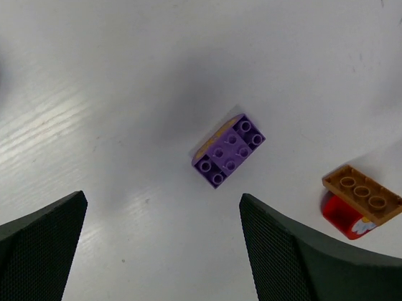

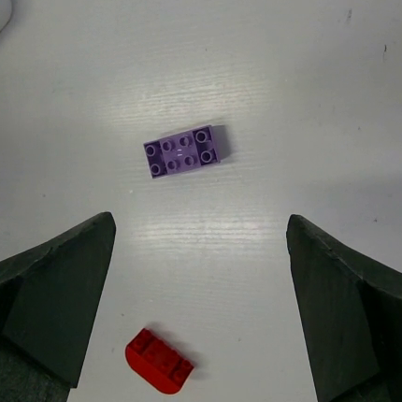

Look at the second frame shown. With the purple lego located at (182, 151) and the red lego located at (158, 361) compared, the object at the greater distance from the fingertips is the red lego.
